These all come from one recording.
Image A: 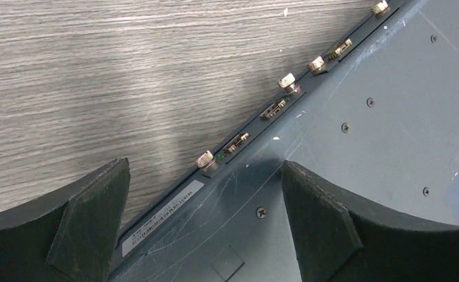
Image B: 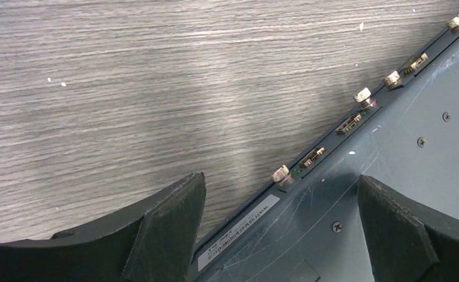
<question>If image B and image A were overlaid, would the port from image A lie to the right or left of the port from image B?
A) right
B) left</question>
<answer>B</answer>
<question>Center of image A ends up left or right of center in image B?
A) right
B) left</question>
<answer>A</answer>
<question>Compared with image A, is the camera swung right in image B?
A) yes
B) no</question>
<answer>B</answer>
